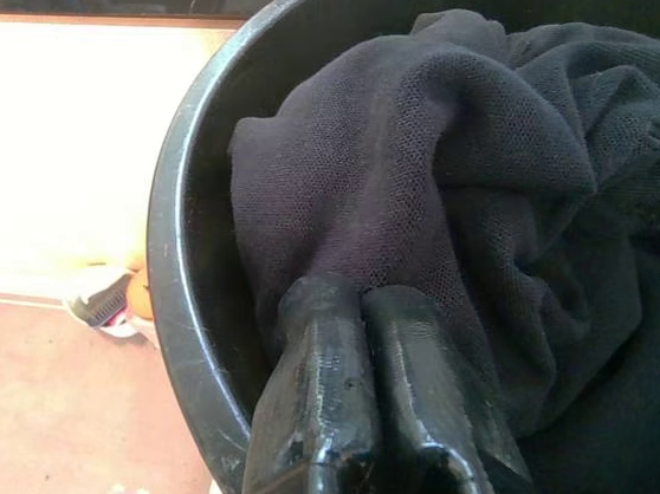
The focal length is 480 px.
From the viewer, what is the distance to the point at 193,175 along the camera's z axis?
13.3 centimetres

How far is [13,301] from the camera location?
0.840m

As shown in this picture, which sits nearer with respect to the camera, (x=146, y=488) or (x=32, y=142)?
(x=32, y=142)

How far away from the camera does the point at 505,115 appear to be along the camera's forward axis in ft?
0.328

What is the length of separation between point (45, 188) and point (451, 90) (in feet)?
2.138

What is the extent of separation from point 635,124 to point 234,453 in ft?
0.369

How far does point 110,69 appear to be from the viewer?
415 millimetres

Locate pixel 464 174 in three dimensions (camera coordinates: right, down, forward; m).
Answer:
(0.030, -0.016, 0.107)

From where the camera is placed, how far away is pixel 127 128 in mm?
483

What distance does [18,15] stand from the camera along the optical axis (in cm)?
37.8

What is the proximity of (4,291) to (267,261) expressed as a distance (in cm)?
92.8

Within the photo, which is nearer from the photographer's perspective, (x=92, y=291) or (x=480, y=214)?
(x=480, y=214)

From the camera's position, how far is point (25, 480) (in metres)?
0.710

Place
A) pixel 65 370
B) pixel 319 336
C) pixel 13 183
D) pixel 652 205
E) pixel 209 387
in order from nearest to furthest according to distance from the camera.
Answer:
pixel 319 336
pixel 209 387
pixel 652 205
pixel 13 183
pixel 65 370

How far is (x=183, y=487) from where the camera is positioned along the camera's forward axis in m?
0.693

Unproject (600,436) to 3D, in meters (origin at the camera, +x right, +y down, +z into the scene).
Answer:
(0.067, 0.047, 0.118)

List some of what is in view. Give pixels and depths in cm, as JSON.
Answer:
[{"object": "dark garment", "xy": [466, 202], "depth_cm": 11.0}]

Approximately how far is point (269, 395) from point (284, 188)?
0.199 ft
